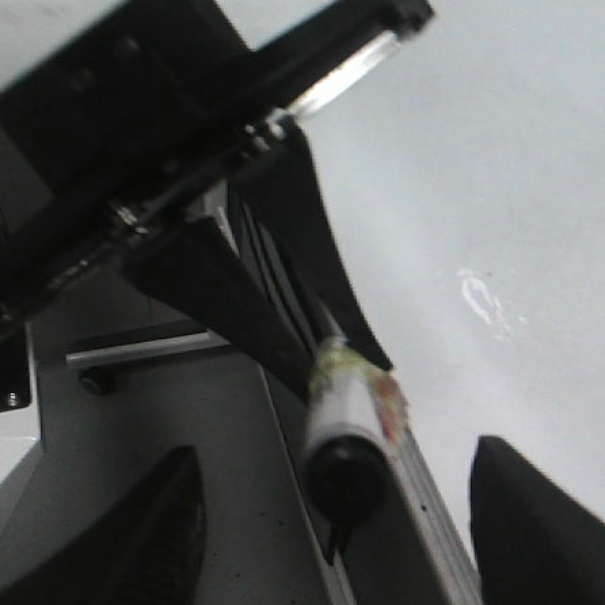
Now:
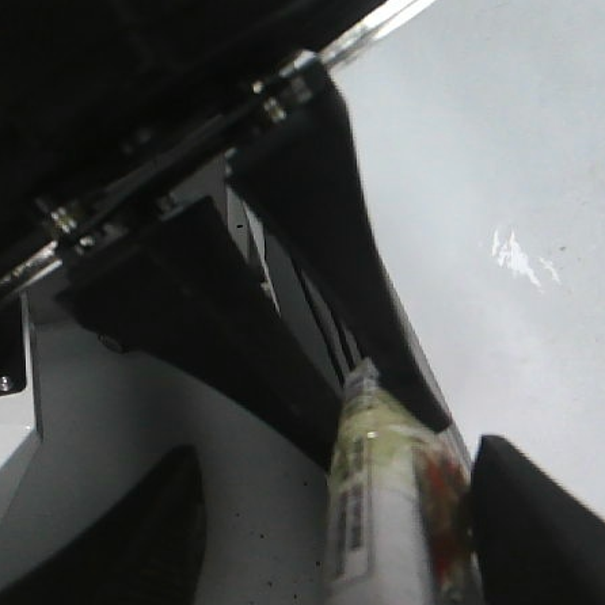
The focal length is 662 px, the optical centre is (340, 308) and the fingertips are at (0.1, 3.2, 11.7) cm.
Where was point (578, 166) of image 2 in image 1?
[499, 208]
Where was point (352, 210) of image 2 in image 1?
[315, 212]
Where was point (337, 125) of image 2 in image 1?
[303, 155]
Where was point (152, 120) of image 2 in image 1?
[178, 155]
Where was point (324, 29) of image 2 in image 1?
[287, 94]
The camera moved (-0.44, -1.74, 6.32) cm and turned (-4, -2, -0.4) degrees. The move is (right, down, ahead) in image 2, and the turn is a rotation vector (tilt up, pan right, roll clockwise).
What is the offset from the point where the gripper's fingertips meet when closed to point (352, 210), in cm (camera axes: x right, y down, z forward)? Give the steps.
Same point in image 1: (315, 212)
Lens distortion: too large to triangulate
Depth by eye ≈ 12.9 cm
Right of the camera = (x - centre x) * depth / focal length = (352 - 340) * 12.9 / 662 = 0.2 cm
Down from the camera = (y - centre y) * depth / focal length = (210 - 308) * 12.9 / 662 = -1.9 cm
From the fingertips = (right, down, depth) - fingertips = (0.2, -1.9, 12.9) - (0.1, 3.2, 11.7) = (0.1, -5.1, 1.2) cm
Between the fingers? no
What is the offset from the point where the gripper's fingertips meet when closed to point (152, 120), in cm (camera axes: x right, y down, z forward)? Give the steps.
Same point in image 1: (178, 155)
Lens distortion: small
Corrected for the turn = (178, 155) rotated by (4, 2, 0.4) degrees = (201, 106)
Disparity in x = 201 - 152 = 49 px
Pixels from centre = 201 - 340 = -139 px
Depth = (focal length * move right - pixels from centre * move ahead) / disparity = (662 * (-0.44) - (-139) * 6.32) / 49 = (-291.28 - (-878.48)) / 49 = 587.2 / 49 = 12.0 cm
Right of the camera = (x - centre x) * depth / focal length = (152 - 340) * 12.0 / 662 = -3.4 cm
Down from the camera = (y - centre y) * depth / focal length = (120 - 308) * 12.0 / 662 = -3.4 cm
From the fingertips = (right, down, depth) - fingertips = (-3.4, -3.4, 12.0) - (0.1, 3.2, 11.7) = (-3.5, -6.6, 0.3) cm
Between the fingers? no
